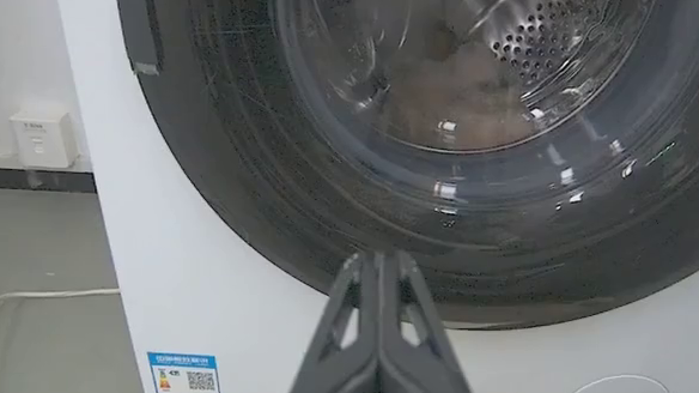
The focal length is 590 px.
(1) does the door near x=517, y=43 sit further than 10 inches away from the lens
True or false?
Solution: True.
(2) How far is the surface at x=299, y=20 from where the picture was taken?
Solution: The surface at x=299, y=20 sits about 17.5 inches away.
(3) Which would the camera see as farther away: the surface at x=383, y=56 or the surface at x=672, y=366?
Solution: The surface at x=672, y=366.
